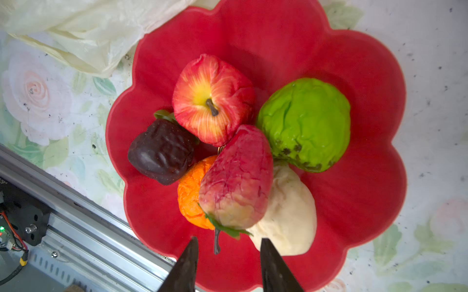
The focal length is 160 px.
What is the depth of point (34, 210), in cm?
24.6
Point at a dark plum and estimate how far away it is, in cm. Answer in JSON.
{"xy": [162, 151], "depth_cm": 13.7}
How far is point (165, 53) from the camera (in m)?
0.147
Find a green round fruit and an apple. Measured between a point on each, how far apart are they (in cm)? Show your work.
Green round fruit: pixel (303, 123), depth ~ 11.0 cm
Apple: pixel (212, 98), depth ~ 11.9 cm
Gap in the image plane ~ 6.5 cm
Depth gap = 11.9 - 11.0 = 0.9 cm
Distance = sqrt(gap in the image plane**2 + depth gap**2) = sqrt(6.5**2 + 0.9**2) = 6.6 cm
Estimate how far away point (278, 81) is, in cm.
16.2
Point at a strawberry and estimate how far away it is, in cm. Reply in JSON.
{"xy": [236, 177], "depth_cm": 9.8}
